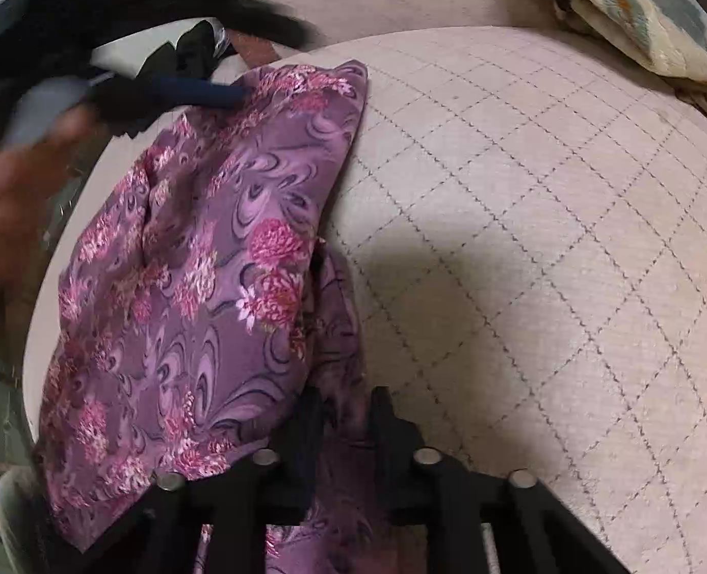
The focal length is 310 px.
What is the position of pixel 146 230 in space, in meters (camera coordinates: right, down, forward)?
(-0.186, -0.055, 0.237)

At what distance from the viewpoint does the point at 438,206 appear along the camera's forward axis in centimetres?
14.6

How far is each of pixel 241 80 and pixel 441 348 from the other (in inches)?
11.84

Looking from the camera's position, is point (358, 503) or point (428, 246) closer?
point (358, 503)

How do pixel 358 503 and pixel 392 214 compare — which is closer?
pixel 358 503

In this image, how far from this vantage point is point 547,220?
0.401 feet

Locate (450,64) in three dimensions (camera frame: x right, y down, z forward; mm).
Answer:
(79, -181, 199)

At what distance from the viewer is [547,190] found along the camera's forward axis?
0.128 m

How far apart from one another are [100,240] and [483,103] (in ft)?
1.198

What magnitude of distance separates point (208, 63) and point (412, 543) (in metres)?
0.619

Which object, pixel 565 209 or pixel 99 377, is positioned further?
pixel 99 377

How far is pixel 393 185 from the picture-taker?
16.2cm

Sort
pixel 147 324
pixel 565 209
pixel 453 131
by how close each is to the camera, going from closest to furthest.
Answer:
pixel 565 209 < pixel 453 131 < pixel 147 324

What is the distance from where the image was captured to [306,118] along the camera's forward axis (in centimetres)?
16.7

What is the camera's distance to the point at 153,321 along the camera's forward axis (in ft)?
0.626

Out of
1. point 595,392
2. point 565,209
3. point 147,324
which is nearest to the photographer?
point 595,392

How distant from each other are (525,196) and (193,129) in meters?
0.303

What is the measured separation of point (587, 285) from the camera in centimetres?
10.4

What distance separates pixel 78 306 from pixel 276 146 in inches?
11.01

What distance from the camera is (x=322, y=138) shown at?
0.163m

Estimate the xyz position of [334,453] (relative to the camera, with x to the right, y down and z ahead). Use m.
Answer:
(-0.007, 0.059, 0.100)

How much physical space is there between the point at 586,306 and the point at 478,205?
0.224 ft

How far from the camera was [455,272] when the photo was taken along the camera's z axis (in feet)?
0.425
